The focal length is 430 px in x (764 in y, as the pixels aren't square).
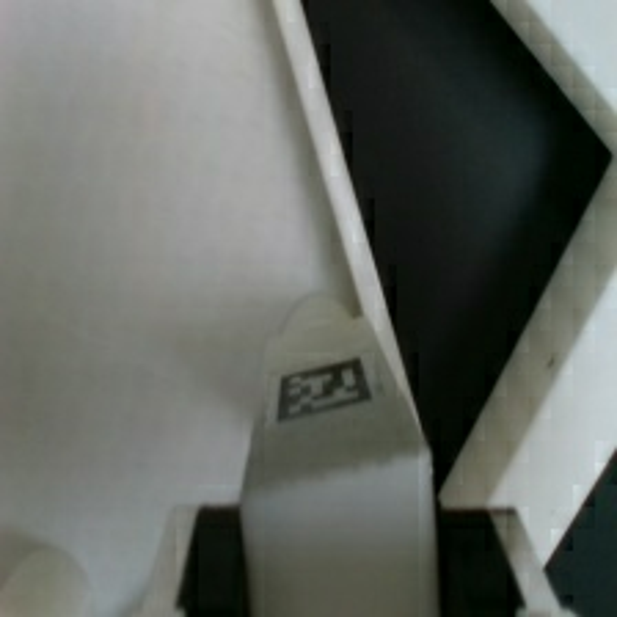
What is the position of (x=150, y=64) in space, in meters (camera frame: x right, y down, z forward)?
(-0.055, -0.046, 0.148)

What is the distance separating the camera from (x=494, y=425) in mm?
141

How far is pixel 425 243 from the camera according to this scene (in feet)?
0.48

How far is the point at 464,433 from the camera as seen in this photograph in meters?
0.15

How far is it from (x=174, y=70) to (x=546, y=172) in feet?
0.40

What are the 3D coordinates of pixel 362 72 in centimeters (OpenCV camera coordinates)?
(1.6, -4.2, 14.1)

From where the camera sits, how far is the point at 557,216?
13.6 centimetres

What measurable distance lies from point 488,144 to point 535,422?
0.163 feet

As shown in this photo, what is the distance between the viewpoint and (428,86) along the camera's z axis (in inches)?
5.45

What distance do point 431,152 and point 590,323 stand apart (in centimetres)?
5.3

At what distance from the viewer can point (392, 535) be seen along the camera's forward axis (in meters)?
0.07

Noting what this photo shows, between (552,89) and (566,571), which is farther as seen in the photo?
(566,571)

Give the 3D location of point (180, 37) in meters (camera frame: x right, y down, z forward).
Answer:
(-0.044, -0.050, 0.146)

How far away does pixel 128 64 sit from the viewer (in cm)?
14.9

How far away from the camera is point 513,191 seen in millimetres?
138

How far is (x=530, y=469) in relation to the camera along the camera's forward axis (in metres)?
0.13

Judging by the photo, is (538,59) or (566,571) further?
(566,571)

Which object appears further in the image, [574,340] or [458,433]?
[458,433]

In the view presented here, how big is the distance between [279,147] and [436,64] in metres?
0.05

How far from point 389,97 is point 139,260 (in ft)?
0.31

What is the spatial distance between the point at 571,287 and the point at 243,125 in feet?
0.34
